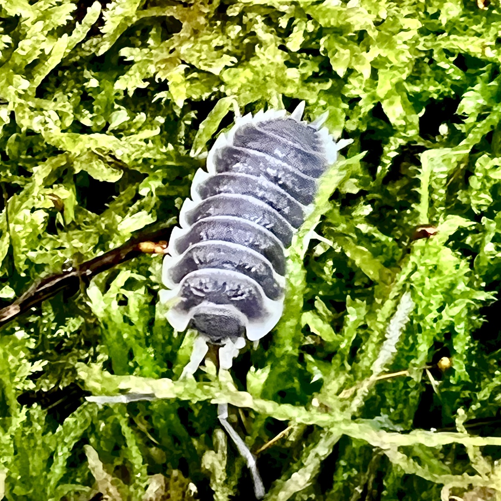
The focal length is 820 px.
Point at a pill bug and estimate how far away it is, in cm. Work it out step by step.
Pixel: (244, 237)
Edges: (256, 495), (280, 110)
Apparent span = √((280 - 256)² + (495 - 110)²) = 386 px
True span ≈ 2.3 cm
Depth = focal length · true span / apparent span = 820 · 2.3 / 386 = 4.9 cm
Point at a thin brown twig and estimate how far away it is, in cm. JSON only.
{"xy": [275, 439], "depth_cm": 4.8}
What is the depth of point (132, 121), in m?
0.053
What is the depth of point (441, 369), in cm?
4.8
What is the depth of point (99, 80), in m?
0.054
